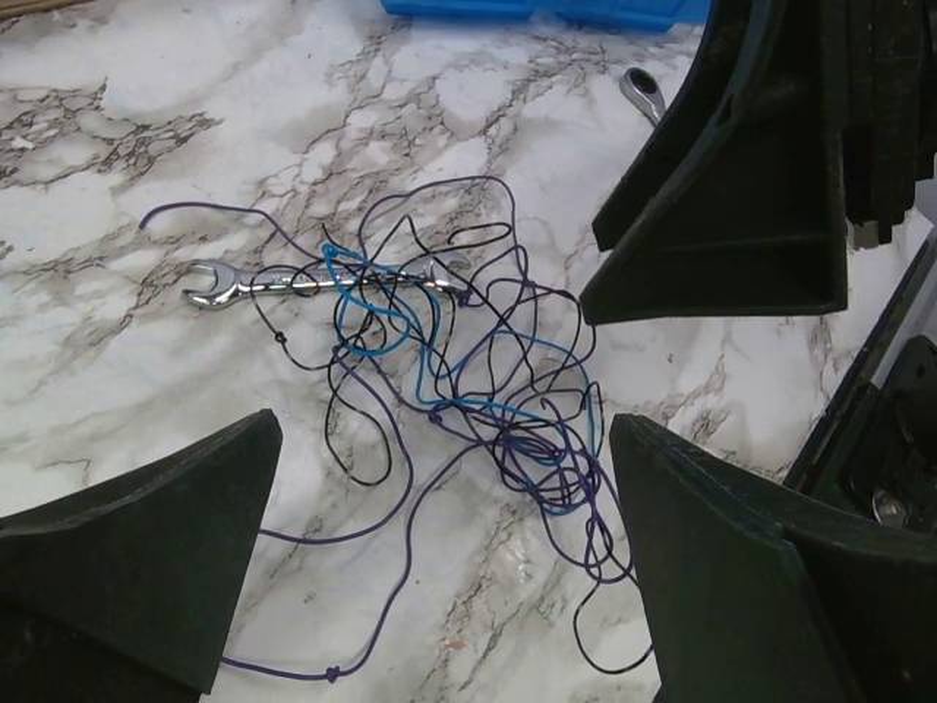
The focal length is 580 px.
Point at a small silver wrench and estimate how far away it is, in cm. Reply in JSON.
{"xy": [236, 284], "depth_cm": 27.6}
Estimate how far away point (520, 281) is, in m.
0.347
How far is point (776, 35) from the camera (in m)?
0.137
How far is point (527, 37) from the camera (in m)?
0.446
